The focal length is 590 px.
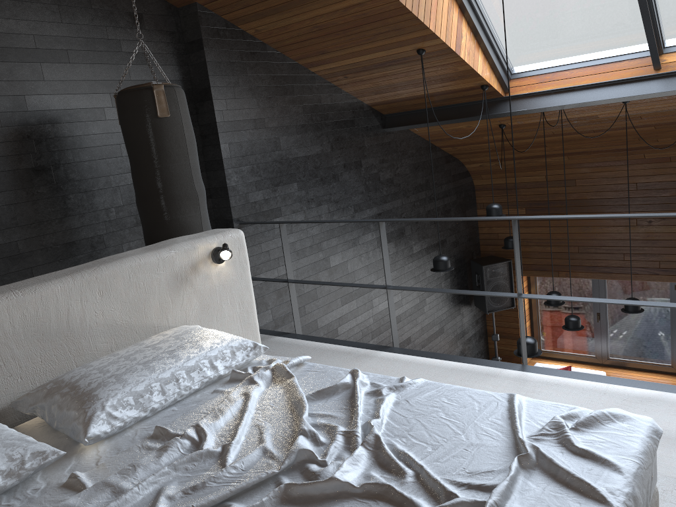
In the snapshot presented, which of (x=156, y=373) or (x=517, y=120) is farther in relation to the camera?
(x=517, y=120)

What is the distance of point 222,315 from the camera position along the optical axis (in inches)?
115

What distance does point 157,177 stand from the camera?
351 centimetres

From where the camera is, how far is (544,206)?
25.9 feet

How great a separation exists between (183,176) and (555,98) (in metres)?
3.59

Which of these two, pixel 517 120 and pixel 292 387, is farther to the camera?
pixel 517 120

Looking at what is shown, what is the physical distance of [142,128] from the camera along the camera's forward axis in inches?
136

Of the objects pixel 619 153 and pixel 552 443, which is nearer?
pixel 552 443

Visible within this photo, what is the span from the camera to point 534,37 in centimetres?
523

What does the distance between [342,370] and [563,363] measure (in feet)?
23.9

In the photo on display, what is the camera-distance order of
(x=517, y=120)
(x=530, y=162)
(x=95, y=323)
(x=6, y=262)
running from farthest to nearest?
(x=530, y=162), (x=517, y=120), (x=6, y=262), (x=95, y=323)

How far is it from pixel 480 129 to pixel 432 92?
1.19 meters

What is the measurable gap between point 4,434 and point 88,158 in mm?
2586

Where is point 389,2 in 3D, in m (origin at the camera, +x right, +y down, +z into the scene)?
(0.37, -1.78, 4.17)

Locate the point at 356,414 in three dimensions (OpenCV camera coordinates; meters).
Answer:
(0.06, 0.51, 1.82)

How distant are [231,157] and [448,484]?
3.72m

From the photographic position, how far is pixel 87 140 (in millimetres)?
3955

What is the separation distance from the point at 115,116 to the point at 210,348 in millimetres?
2484

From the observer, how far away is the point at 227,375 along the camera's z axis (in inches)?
91.8

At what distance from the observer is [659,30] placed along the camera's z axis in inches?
185

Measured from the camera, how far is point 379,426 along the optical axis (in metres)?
1.76

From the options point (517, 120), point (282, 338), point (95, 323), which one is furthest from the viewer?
point (517, 120)

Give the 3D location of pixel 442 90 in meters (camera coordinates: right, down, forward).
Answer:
(1.01, -1.57, 5.65)
